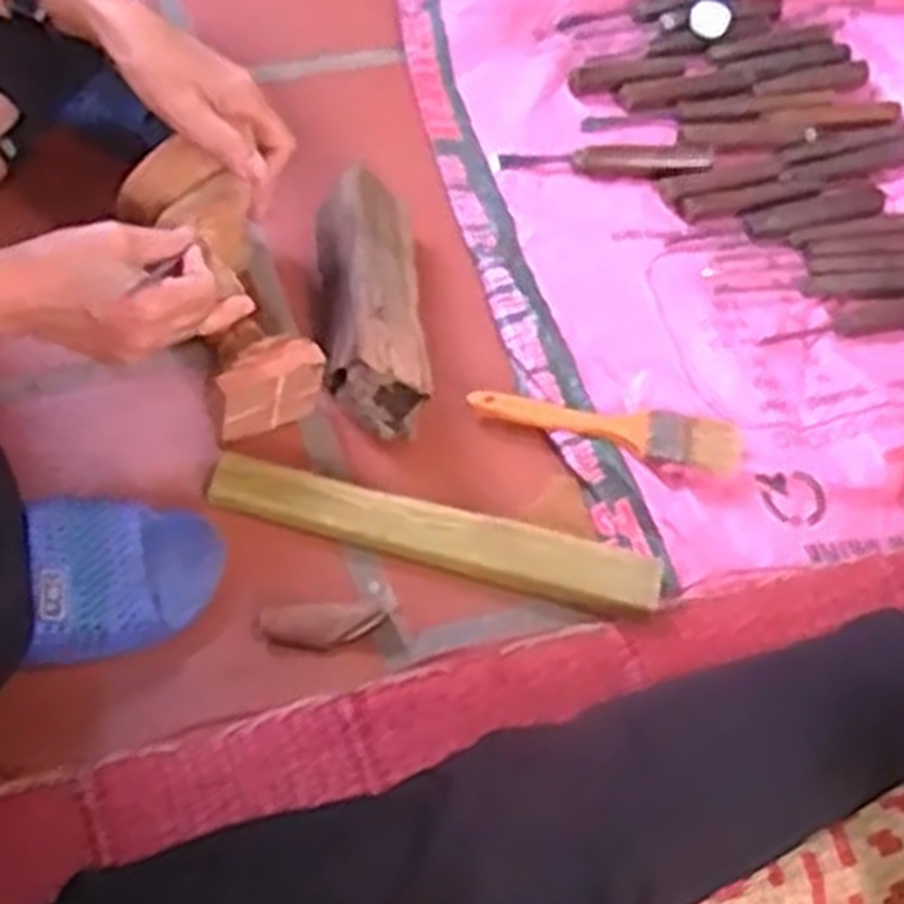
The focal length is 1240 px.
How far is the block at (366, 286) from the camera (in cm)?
82.0
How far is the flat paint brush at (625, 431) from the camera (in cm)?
81.6
